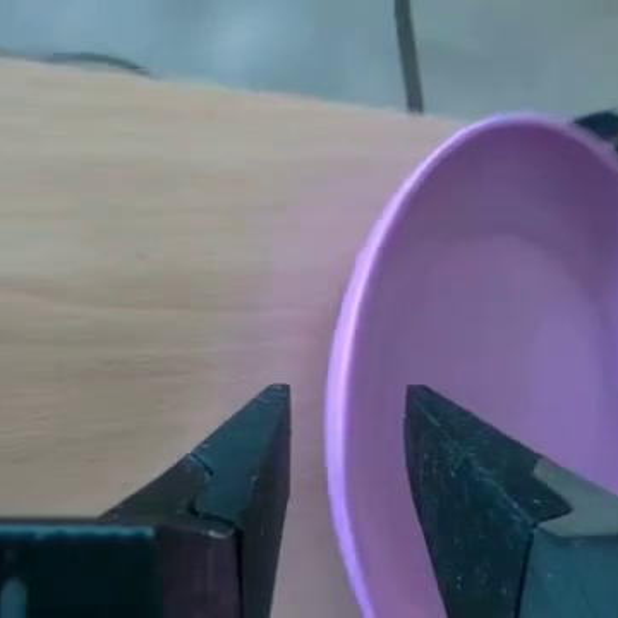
In this image, the purple plate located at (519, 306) sits on the gripper's right.
To be level with the purple plate, the gripper must still advance 9 cm.
